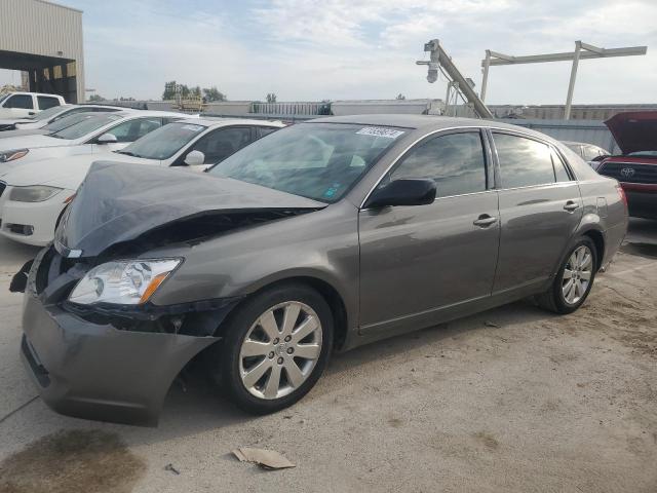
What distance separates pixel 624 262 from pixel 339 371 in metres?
5.00

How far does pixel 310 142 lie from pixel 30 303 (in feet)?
6.75

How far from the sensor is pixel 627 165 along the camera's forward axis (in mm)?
9000

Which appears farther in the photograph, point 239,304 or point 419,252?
point 419,252

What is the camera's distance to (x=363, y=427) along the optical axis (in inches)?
116

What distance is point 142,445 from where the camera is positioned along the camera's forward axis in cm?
268

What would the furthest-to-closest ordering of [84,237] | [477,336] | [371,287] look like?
1. [477,336]
2. [371,287]
3. [84,237]

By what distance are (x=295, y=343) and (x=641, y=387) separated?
2.33 m

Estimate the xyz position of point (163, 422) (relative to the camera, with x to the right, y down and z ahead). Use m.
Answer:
(-0.85, 0.91, 2.88)

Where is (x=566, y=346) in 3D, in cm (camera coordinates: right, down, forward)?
(180, 76, 420)

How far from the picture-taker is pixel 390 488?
2.47 m

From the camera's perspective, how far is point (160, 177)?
338 cm

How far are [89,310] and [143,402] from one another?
48 cm

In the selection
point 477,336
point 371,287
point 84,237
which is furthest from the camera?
point 477,336

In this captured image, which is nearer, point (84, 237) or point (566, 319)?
point (84, 237)

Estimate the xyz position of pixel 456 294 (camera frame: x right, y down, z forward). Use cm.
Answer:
(86, 32, 376)

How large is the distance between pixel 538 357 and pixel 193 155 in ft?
11.2

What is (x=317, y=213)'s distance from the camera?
10.0 ft

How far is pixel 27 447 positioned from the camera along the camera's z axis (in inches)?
102

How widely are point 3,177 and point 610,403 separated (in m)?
5.89

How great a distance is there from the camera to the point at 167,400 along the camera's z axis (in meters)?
3.08

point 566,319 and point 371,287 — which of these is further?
point 566,319

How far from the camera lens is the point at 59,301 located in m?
2.59
